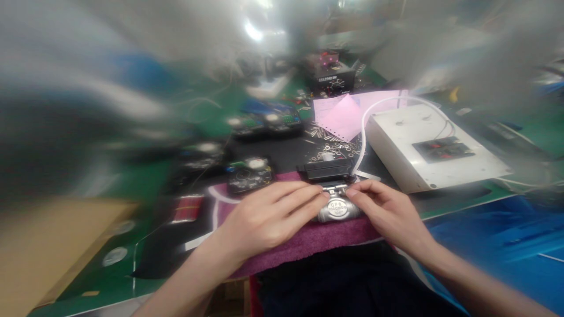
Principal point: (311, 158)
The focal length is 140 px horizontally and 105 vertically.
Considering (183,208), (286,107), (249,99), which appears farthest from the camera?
(249,99)

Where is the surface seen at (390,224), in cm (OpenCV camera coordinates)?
(9.0, 10.0, 15.8)

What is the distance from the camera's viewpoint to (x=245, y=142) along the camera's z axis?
356 millimetres

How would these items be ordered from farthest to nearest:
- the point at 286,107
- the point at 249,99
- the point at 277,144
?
the point at 249,99, the point at 286,107, the point at 277,144

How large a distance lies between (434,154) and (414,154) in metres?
0.025

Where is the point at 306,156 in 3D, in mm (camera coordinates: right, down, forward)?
(-12, -6, 320)

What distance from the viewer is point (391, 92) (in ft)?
1.183

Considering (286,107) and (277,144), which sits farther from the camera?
(286,107)

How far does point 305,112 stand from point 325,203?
0.343 metres

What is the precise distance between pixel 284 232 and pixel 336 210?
0.084 meters

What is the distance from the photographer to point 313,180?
0.216 meters

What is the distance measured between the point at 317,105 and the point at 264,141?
0.194 meters

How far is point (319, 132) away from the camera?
0.351 metres

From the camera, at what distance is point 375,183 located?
0.674 feet

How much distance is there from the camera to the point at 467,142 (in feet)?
0.682

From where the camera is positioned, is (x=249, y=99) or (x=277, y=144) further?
(x=249, y=99)

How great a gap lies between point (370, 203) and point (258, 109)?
43.7 centimetres

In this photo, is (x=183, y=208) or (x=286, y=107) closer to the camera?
(x=183, y=208)

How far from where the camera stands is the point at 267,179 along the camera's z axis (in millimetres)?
240

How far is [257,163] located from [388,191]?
8.36 inches

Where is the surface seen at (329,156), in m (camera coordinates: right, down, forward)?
(0.029, -0.004, 0.230)

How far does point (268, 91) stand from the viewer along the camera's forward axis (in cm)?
46.8

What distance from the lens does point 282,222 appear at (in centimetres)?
14.0
